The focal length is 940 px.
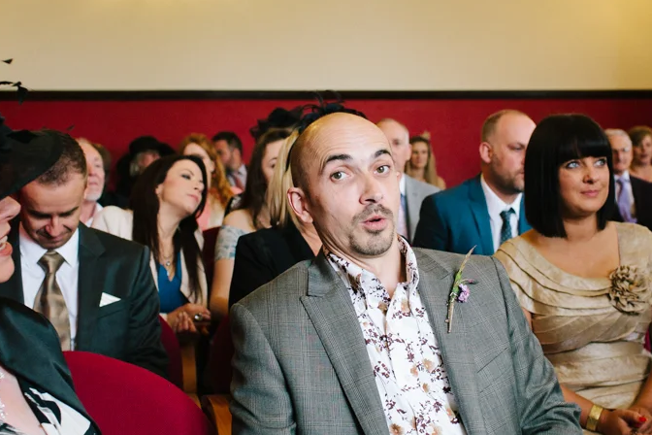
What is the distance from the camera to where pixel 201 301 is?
13.0 ft

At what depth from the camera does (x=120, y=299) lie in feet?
8.87

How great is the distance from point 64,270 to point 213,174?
261 cm

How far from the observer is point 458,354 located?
1.86m

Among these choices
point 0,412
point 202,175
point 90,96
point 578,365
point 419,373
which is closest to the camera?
point 0,412

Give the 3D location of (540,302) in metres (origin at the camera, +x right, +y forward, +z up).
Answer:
(0.59, 2.54, -0.23)

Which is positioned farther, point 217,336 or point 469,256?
point 217,336

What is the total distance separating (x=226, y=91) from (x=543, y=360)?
6919 millimetres

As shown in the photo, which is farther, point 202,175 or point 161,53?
point 161,53

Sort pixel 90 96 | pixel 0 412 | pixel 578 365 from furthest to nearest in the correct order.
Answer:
1. pixel 90 96
2. pixel 578 365
3. pixel 0 412

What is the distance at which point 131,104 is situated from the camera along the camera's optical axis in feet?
28.2

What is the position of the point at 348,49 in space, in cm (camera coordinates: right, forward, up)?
(22, 879, 158)

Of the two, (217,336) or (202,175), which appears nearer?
(217,336)

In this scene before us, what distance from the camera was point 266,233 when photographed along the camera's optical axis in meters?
2.79

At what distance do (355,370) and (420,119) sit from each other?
24.1 feet

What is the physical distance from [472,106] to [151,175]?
564 cm

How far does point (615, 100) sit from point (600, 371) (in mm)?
7220

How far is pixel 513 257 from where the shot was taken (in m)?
2.62

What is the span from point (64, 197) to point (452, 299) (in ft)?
3.91

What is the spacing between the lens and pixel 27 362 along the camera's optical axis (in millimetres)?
1589

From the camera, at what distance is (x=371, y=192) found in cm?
190

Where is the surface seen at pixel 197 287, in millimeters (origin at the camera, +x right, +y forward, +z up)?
(-536, 3956, -294)

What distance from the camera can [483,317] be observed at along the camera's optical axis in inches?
76.4
